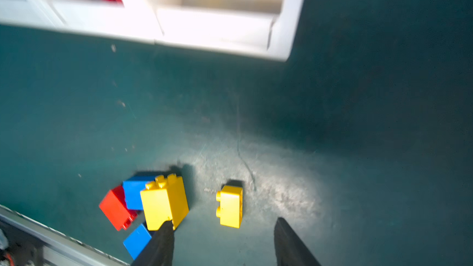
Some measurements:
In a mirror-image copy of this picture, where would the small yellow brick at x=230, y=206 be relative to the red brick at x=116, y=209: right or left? left
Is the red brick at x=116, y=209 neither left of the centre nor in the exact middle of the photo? no
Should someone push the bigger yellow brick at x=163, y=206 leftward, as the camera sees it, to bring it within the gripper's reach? no
